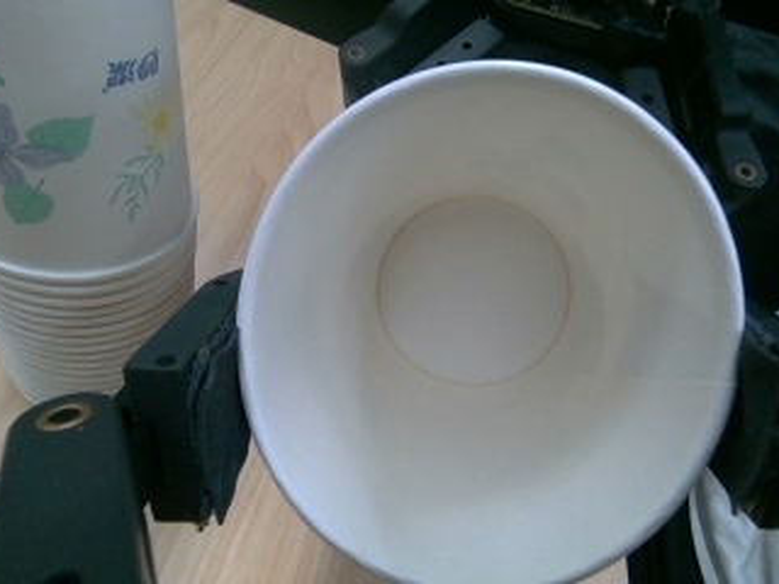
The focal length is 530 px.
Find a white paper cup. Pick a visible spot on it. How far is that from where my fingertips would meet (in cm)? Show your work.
Where the fingertips would meet: at (449, 327), depth ≈ 11.4 cm
White paper cup: at (492, 307), depth ≈ 12.8 cm
Forward = object depth − fingertip depth = 12.8 − 11.4 = 1.4 cm
Right of the fingertips ≈ 1.2 cm
Down from the fingertips ≈ -0.4 cm
Straight-line distance = √(forward² + right² + down²) = √(1.4² + 1.2² + (-0.4)²) = 1.9 cm
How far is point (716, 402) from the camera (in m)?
0.079
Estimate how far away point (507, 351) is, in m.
0.130
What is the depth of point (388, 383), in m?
0.119
